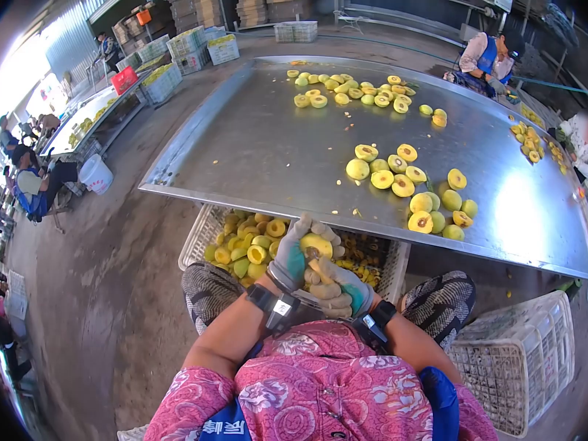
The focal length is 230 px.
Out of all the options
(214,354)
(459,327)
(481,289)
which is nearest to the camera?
(214,354)

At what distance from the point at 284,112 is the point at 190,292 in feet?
2.37

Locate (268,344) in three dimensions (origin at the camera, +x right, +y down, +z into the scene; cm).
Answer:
(-4.7, 21.5, 34.8)

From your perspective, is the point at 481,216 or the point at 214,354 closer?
the point at 214,354

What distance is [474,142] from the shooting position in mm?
671

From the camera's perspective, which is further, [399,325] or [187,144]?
[187,144]

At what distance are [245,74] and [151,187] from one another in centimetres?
82.6

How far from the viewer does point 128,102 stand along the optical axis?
1.86 m

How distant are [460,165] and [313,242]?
0.63 metres

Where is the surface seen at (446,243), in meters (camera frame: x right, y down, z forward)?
(0.357, 0.051, 0.441)

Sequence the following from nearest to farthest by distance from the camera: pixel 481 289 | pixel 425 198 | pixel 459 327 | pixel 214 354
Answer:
pixel 214 354
pixel 459 327
pixel 425 198
pixel 481 289

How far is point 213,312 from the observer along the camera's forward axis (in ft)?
1.50

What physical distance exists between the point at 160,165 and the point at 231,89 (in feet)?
1.75

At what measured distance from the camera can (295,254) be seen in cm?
39.1

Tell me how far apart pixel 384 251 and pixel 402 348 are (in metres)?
0.63

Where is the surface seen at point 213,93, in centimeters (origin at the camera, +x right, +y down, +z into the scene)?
(-40.9, -63.5, 94.4)

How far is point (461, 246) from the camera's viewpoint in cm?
43.1

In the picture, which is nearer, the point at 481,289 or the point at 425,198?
the point at 425,198

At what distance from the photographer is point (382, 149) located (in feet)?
2.17

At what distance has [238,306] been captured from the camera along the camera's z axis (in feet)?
1.19

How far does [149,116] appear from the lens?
186.2 centimetres

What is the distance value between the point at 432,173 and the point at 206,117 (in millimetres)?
901

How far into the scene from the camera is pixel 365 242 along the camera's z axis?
0.92 m
